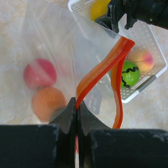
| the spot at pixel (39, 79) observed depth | 36 cm. |
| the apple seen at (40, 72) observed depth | 36 cm. |
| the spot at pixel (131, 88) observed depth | 41 cm. |
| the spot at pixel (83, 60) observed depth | 40 cm. |
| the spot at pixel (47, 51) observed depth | 38 cm. |
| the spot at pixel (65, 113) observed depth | 10 cm. |
